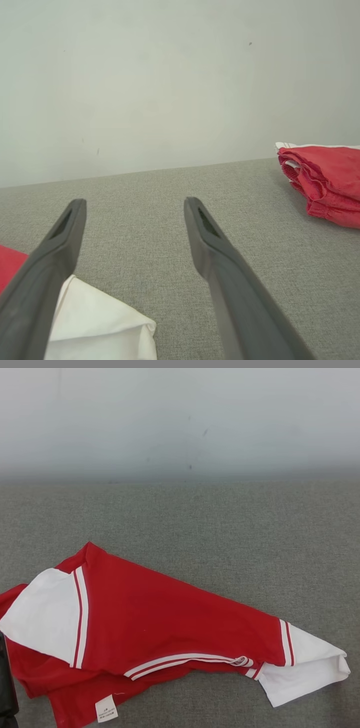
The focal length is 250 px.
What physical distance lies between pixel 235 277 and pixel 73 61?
588 mm

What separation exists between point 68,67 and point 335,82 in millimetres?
605

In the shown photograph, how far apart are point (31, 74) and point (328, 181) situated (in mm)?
600

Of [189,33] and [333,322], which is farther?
[189,33]

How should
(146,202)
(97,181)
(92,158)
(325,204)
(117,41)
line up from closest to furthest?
(325,204), (146,202), (97,181), (117,41), (92,158)

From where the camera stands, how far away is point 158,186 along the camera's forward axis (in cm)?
40.0

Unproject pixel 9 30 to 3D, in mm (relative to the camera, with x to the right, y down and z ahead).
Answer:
(-367, -328, 472)

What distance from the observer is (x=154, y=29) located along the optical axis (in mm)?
511

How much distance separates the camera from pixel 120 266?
0.246 meters

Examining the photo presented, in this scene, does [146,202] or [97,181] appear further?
[97,181]

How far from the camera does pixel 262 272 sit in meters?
0.241

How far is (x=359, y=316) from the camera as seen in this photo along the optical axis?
207 mm

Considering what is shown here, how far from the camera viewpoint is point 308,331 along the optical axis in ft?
0.642

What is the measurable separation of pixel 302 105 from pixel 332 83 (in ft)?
0.247

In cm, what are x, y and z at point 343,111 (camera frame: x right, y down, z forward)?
(38.1, -16.3, 63.0)

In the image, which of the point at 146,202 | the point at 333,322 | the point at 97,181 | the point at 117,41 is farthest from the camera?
the point at 117,41

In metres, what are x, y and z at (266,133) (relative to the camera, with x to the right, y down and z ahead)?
(0.206, -0.113, 0.638)

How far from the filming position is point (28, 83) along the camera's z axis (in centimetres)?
52.3

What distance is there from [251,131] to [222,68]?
0.551ft

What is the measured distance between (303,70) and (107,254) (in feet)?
1.887

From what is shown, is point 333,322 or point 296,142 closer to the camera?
point 333,322

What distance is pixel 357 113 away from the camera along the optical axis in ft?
2.088

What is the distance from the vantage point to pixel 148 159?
2.098 ft
